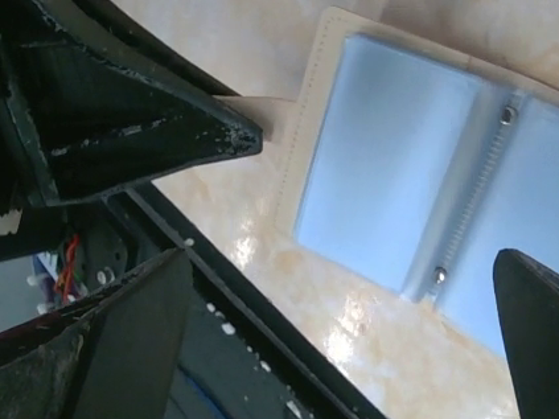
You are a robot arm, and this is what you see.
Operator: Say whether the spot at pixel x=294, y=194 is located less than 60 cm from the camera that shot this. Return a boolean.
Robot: True
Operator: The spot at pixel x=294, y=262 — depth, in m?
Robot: 0.302 m
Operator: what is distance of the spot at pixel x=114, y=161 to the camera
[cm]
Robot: 22.2 cm
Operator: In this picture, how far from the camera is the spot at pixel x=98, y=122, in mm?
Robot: 209 mm
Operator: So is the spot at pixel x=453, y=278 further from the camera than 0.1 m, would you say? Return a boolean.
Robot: True
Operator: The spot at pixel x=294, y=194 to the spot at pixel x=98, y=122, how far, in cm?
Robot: 11.0 cm
